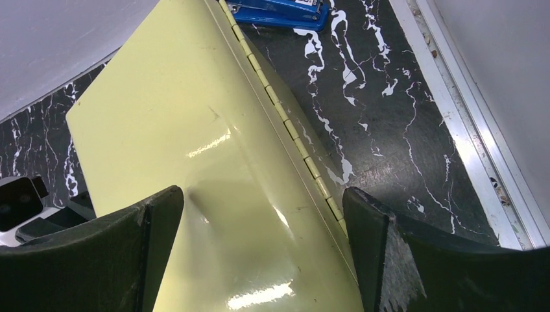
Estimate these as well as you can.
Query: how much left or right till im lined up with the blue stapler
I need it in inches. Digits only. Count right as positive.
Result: 1.7
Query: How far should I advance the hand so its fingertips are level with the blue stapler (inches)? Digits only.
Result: 10.4
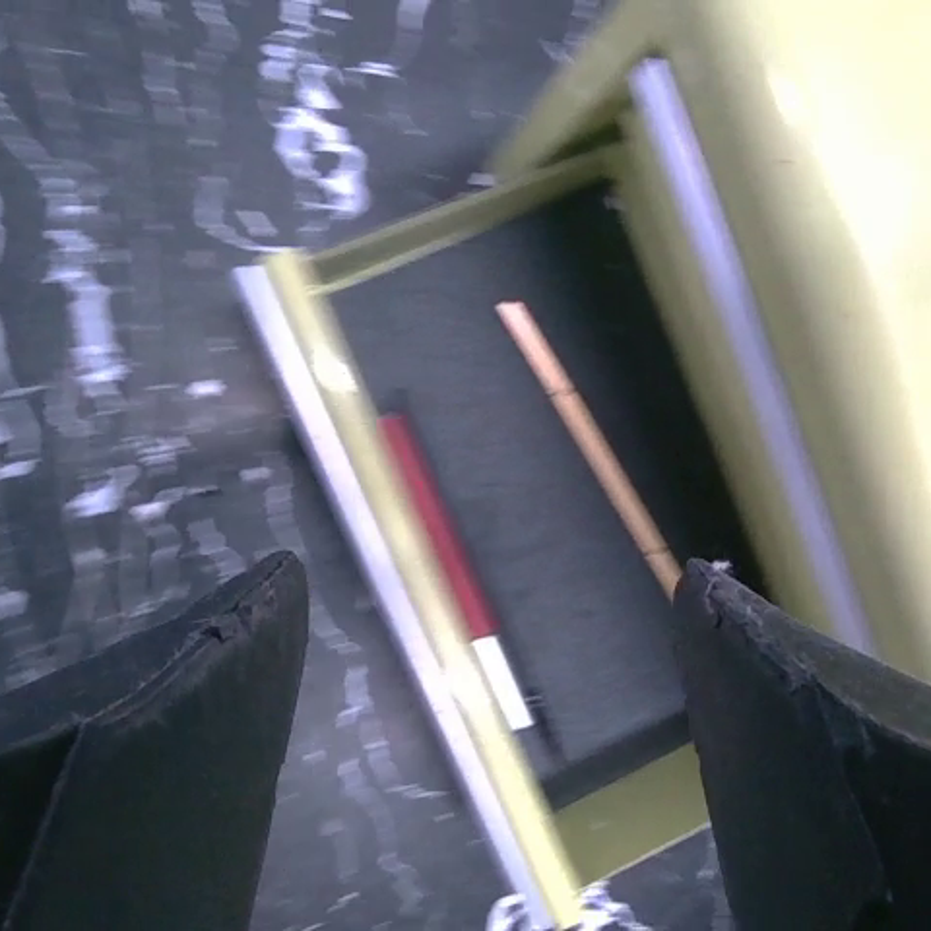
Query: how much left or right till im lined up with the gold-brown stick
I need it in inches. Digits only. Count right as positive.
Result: 0.3
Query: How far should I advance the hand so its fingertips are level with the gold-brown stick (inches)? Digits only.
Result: 7.0
